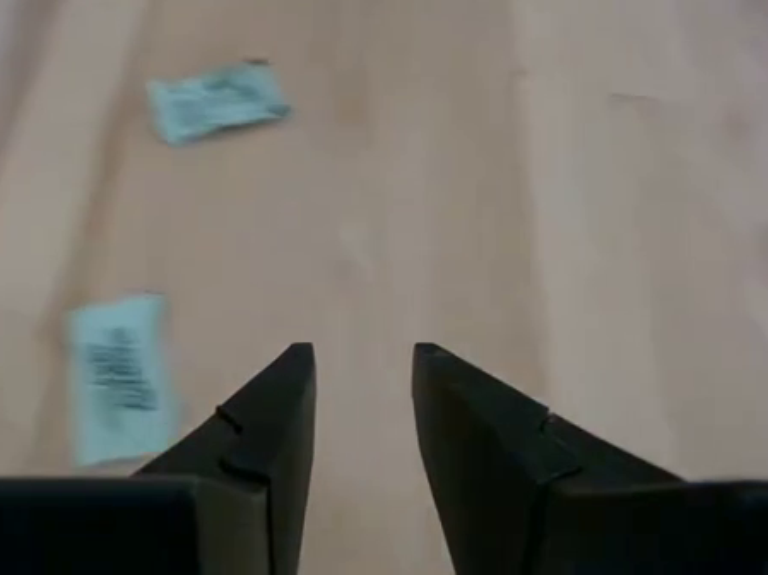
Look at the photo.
1. How far left/right, up/down and in/out from the fingertips is the pale packet at (x=122, y=375)?
left 7.9 cm, down 5.3 cm and forward 8.2 cm
